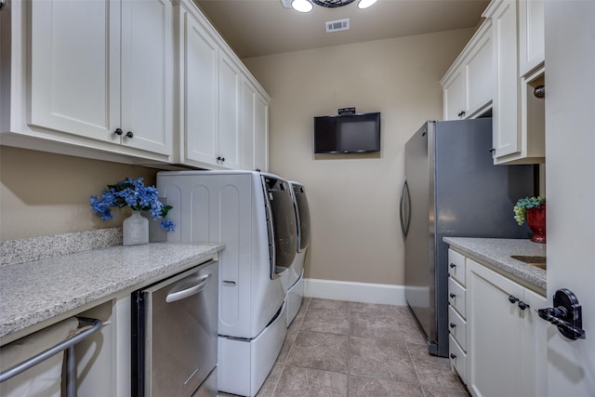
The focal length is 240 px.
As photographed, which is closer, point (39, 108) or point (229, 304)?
point (39, 108)

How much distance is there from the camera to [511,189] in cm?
169

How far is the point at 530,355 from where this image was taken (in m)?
0.92

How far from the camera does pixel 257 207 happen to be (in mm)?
1406

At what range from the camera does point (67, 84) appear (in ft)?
3.03

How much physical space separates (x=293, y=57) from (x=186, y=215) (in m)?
2.47

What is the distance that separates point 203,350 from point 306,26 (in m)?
2.95

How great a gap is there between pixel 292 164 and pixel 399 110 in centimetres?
139

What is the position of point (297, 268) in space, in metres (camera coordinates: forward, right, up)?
(2.39, 0.00, -0.70)

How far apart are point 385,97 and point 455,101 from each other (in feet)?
2.39

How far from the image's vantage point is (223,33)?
2.60 meters

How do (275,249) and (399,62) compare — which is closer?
(275,249)

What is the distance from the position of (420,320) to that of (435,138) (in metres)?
1.56

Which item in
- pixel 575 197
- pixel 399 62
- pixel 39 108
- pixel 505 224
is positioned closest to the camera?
pixel 575 197

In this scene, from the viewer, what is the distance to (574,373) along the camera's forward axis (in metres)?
0.56

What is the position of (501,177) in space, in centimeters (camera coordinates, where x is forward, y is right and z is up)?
(170, 147, 15)

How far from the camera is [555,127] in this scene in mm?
622

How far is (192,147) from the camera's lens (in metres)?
1.60

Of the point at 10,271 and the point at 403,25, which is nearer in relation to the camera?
the point at 10,271

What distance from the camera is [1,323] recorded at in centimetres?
54

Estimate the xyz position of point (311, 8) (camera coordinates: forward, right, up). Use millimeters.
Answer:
(2021, 123, 1621)

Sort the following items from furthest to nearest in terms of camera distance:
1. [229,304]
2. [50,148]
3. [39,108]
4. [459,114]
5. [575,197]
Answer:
[459,114], [229,304], [50,148], [39,108], [575,197]

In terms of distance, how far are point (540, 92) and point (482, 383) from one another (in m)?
1.57
